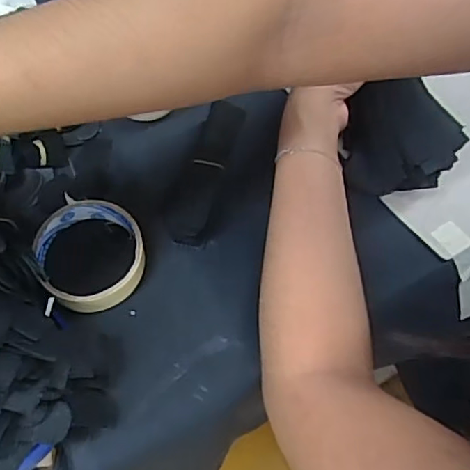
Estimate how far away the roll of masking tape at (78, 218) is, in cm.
42.5
